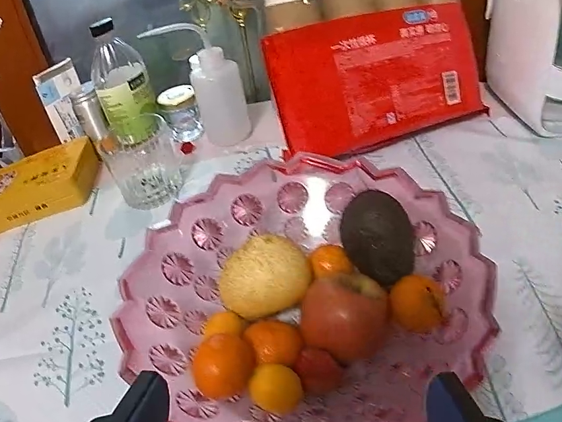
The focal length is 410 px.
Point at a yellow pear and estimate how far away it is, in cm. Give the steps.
Position in the image: (264, 275)
Opposite edges: (218, 287), (309, 263)
Size in pixels = √((309 - 218)² + (287 - 263)²) = 94 px
True size ≈ 7.1 cm
Distance from the camera = focal length × true size / size in pixels = 410 × 7.1 / 94 = 31.0 cm
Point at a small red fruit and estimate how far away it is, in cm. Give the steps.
Position in the image: (318, 370)
Opposite edges: (300, 355), (333, 389)
Size in pixels = √((333 - 300)² + (389 - 355)²) = 47 px
True size ≈ 3.3 cm
Distance from the camera = focal length × true size / size in pixels = 410 × 3.3 / 47 = 28.8 cm
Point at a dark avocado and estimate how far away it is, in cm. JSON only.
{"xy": [378, 237], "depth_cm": 29.4}
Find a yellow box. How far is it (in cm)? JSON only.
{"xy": [37, 184], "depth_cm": 44.4}
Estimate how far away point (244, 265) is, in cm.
29.2
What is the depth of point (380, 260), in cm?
29.6
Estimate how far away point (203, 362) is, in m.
0.249
